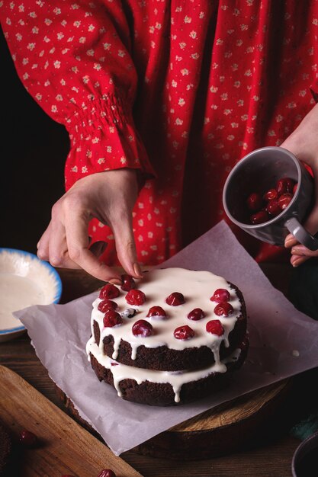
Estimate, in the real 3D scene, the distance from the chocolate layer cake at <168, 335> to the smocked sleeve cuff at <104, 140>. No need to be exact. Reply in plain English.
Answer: The distance is about 25 centimetres.
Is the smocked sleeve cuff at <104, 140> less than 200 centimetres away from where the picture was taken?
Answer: Yes
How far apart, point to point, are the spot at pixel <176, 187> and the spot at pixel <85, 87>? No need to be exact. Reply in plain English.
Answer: I'd say 18 centimetres.
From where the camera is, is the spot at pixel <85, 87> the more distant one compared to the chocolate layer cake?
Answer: Yes
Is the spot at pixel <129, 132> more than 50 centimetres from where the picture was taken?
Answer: Yes
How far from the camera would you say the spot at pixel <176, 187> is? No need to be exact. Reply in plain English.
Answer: Roughly 108 centimetres from the viewpoint.
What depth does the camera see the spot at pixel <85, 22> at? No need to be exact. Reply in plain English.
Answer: About 98 centimetres from the camera.
